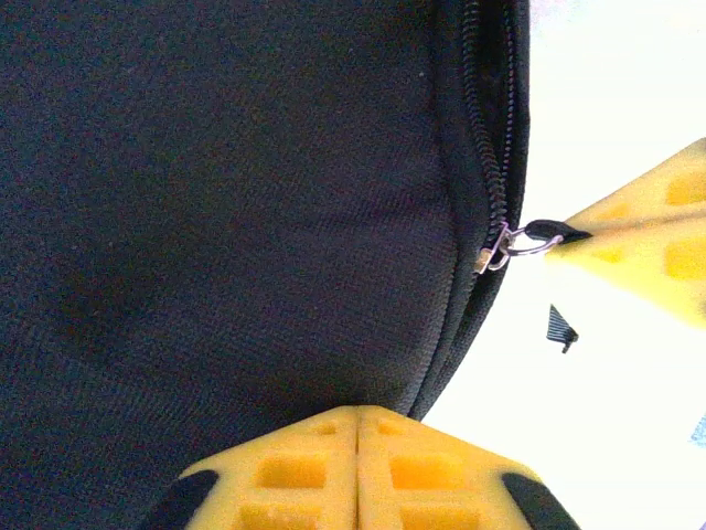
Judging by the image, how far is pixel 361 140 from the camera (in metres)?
0.110

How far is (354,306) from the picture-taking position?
96mm

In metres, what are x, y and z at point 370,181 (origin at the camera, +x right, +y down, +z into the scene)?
(0.004, -0.021, 0.108)

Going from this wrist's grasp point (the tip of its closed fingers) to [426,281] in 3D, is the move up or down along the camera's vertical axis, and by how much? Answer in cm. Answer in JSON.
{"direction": "up", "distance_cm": 2.6}

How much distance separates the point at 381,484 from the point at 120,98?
9.6 cm

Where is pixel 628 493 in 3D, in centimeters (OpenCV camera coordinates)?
(16.9, 14.0, 26.4)

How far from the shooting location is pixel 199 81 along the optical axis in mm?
98

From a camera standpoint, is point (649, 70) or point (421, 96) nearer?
point (421, 96)

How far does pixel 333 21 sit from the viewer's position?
0.104 metres

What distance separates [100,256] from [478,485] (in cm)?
8.7

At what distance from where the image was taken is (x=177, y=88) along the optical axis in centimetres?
9.8

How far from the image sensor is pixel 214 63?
0.323 ft

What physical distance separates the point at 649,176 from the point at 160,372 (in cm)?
11.3

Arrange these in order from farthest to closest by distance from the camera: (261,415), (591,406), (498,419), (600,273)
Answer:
(591,406) → (498,419) → (261,415) → (600,273)

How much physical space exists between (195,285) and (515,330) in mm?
168

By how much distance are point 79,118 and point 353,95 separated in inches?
2.50

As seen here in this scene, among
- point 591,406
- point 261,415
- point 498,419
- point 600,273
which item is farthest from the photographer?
point 591,406

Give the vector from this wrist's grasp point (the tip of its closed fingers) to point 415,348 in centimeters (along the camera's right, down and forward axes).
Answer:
(1.3, -1.1, 0.1)

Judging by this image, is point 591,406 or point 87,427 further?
point 591,406

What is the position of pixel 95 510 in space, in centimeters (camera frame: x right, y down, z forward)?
(-5.9, 5.6, 9.8)

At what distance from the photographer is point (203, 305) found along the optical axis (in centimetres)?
9.9

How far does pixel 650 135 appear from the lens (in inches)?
9.33

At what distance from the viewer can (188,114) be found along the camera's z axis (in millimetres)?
97

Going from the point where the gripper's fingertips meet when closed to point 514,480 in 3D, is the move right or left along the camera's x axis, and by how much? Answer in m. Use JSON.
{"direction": "right", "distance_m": 0.022}

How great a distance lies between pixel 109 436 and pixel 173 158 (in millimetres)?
64

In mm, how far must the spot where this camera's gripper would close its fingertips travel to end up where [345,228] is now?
39
